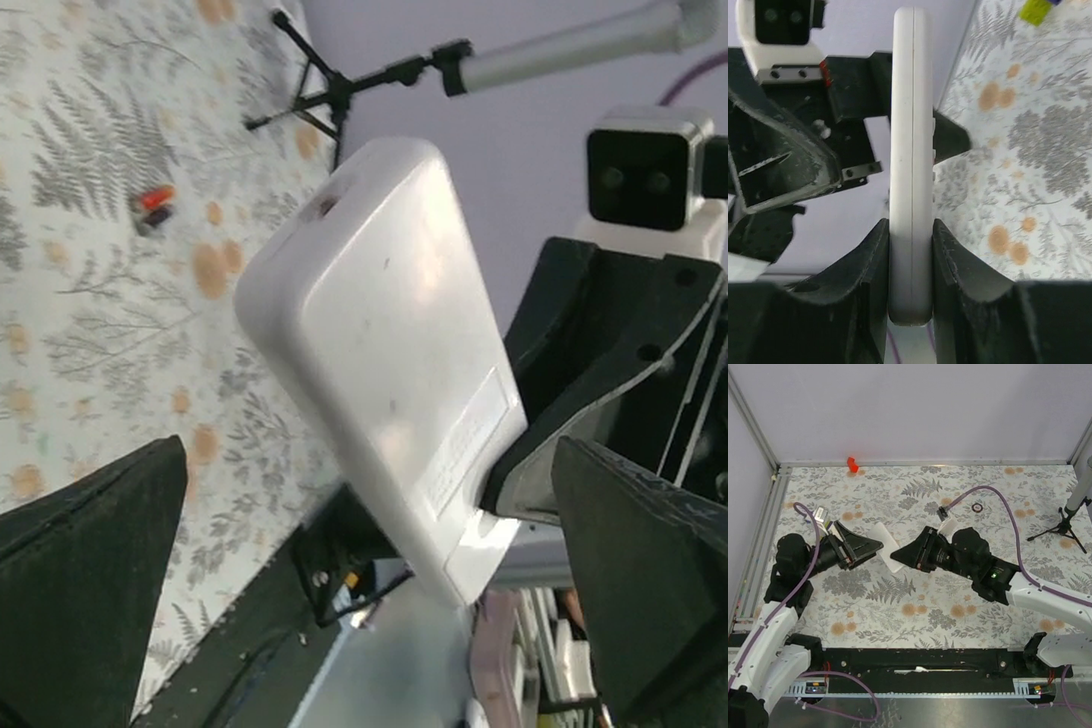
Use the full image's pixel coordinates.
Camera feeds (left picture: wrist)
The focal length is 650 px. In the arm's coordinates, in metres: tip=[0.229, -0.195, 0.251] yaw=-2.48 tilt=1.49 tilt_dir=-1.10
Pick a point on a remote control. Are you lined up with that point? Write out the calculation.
Remote control: at (387, 395)
Where the gripper would land if lowered vertically: (371, 453)
Error right in the image ≈ -0.015 m, after correcting for the viewing angle (in raw pixels, the point is right of the landing spot)
Error up in the image ≈ 0.005 m
Image right, in the arm's axes = (cos(yaw), sin(yaw)) = (cos(-2.48), sin(-2.48)) = (-0.789, -0.614)
Image up, in the arm's axes = (-sin(yaw), cos(yaw)) = (0.614, -0.789)
Move = error right × image right + error up × image up = -0.015 × (-0.789, -0.614) + 0.005 × (0.614, -0.789) = (0.015, 0.005) m
Target = tip + move = (0.229, -0.195) + (0.015, 0.005) = (0.244, -0.190) m
Distance to move = √(0.015² + 0.005²) = 0.016 m
Lined up (within 0.02 m)? 0.016 < 0.02, so yes
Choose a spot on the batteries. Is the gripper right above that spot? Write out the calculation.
Batteries: at (151, 202)
Where the gripper would land if lowered vertically: (371, 453)
Error right in the image ≈ 0.125 m, after correcting for the viewing angle (in raw pixels, the point is left of the landing spot)
Error up in the image ≈ 0.271 m
Image right, in the arm's axes = (cos(yaw), sin(yaw)) = (cos(-2.48), sin(-2.48)) = (-0.789, -0.614)
Image up, in the arm's axes = (-sin(yaw), cos(yaw)) = (0.614, -0.789)
Move = error right × image right + error up × image up = 0.125 × (-0.789, -0.614) + 0.271 × (0.614, -0.789) = (0.068, -0.291) m
Target = tip + move = (0.229, -0.195) + (0.068, -0.291) = (0.297, -0.486) m
Distance to move = √(0.068² + (-0.291)²) = 0.299 m
Lined up (within 0.02 m)? 0.299 ≥ 0.02, so no
